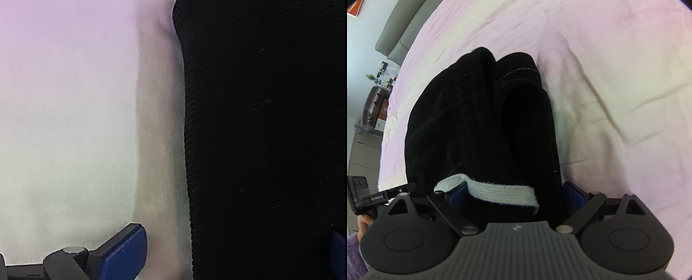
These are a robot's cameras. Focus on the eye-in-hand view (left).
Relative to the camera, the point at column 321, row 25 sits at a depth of 144 millimetres.
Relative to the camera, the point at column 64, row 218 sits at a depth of 144 millimetres.
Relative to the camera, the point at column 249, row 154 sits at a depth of 141 millimetres.
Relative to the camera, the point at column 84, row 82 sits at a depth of 166 millimetres.
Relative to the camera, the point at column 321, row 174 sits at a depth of 138 millimetres.
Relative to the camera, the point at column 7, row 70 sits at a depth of 155 millimetres.
